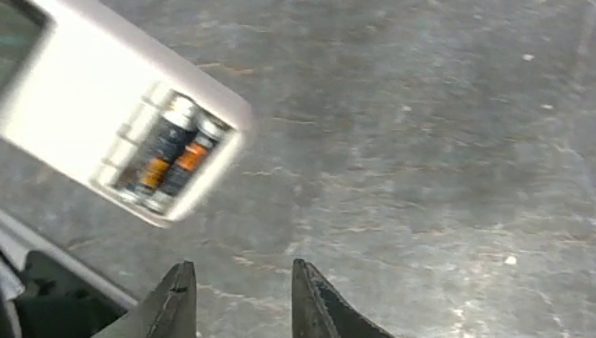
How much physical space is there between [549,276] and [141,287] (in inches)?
11.19

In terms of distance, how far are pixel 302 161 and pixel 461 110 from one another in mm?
99

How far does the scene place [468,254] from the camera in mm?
304

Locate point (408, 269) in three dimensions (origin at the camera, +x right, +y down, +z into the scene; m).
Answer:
(0.058, 0.054, 0.320)

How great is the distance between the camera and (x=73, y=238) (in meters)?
0.493

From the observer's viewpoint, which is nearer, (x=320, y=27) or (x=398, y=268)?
(x=398, y=268)

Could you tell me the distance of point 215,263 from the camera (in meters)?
0.398

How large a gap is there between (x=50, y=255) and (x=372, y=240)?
1.040 feet

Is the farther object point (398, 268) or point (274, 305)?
point (274, 305)

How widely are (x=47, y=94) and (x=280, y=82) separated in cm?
22.2

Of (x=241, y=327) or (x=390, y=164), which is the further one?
(x=241, y=327)

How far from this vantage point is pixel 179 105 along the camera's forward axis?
172 mm

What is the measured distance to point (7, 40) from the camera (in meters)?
0.154

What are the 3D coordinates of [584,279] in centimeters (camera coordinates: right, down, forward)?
(12.7, 4.9, 27.3)

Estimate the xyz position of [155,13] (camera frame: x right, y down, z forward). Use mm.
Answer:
(-110, -119, 457)

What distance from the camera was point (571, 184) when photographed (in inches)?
11.03

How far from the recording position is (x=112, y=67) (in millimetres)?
165

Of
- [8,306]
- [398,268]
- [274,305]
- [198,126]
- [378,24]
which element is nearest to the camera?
[198,126]

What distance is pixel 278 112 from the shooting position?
379 millimetres

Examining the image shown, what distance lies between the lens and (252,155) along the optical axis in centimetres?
38.9

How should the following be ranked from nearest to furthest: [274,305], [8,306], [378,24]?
1. [378,24]
2. [274,305]
3. [8,306]

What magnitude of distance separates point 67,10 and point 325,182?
0.716 ft

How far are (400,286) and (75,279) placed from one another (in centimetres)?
28.7
